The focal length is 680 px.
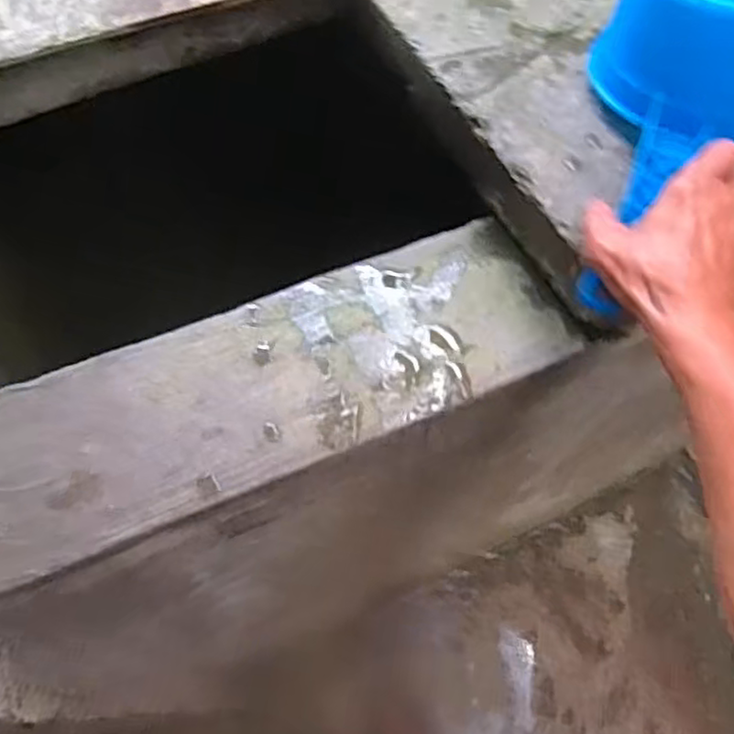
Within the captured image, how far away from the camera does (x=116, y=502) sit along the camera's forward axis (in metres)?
0.47

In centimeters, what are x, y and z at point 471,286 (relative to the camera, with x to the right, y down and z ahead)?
(8.6, -6.8, 56.1)

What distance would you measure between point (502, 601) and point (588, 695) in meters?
0.21

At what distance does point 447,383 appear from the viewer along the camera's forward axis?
52.0 cm

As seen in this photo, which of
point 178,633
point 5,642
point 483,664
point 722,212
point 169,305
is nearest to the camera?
point 722,212

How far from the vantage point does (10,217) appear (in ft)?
2.35

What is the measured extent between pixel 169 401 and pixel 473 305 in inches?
9.72

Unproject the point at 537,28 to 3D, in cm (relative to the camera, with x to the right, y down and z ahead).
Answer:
(15.2, -30.3, 59.2)

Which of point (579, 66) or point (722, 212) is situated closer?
point (722, 212)

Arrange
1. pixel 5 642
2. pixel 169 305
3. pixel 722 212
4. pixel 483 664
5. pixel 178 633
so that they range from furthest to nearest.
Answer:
pixel 483 664 → pixel 169 305 → pixel 178 633 → pixel 5 642 → pixel 722 212

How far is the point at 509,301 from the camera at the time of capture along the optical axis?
0.55m

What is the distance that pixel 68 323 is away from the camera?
0.79 metres

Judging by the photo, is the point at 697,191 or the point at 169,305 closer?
the point at 697,191

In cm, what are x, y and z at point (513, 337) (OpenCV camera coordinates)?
(11.5, -2.5, 53.7)

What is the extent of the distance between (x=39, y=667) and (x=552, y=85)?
610 millimetres

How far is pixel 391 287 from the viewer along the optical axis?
1.834 feet

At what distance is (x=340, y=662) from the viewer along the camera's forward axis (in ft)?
4.18

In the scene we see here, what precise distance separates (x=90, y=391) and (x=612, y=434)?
62.5 cm

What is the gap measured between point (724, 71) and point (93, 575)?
1.846 ft

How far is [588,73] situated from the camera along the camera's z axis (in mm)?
555

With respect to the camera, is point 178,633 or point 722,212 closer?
point 722,212

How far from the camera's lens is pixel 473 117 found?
54.8 cm

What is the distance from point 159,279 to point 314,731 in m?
0.88
